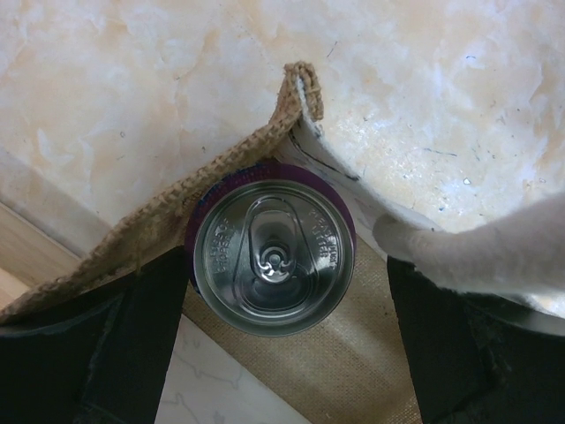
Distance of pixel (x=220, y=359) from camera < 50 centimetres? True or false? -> True.
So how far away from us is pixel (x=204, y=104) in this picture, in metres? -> Approximately 0.219 metres.
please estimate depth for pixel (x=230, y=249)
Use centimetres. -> Approximately 11.7 centimetres.
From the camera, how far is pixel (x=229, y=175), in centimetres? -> Approximately 11.9 centimetres.
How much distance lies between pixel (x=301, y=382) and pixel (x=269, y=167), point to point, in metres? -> Approximately 0.185 metres.
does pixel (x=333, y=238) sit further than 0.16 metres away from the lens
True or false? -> False.
